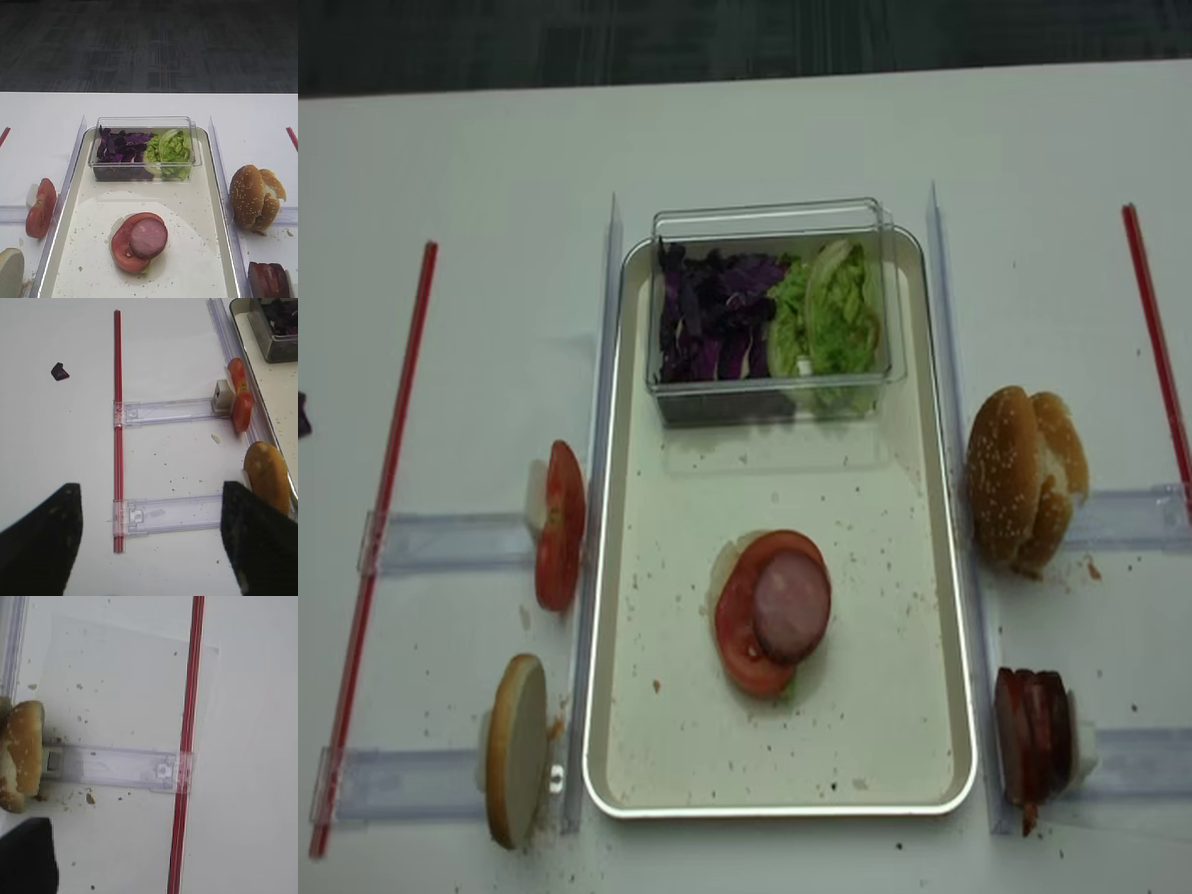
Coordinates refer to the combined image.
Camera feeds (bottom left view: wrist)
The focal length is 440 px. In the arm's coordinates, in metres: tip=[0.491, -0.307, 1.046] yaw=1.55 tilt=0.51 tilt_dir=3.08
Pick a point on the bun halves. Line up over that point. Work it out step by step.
Bun halves: pixel (0, 755)
Where the gripper would land: (197, 806)
Gap right in the picture ≈ -0.142 m
Gap up in the picture ≈ 0.038 m
Picture right, in the arm's axes = (cos(yaw), sin(yaw)) = (cos(1.55), sin(1.55)) = (0.021, 1.000)
Picture up, in the arm's axes = (-sin(yaw), cos(yaw)) = (-1.000, 0.021)
Move = gap right × picture right + gap up × picture up = -0.142 × (0.021, 1.000) + 0.038 × (-1.000, 0.021) = (-0.041, -0.141) m
Target = tip + move = (0.491, -0.307) + (-0.041, -0.141) = (0.450, -0.448) m
Length of the move = √((-0.041)² + (-0.141)²) = 0.147 m
Lined up to begin with (within 0.02 m)? 0.147 ≥ 0.02, so no
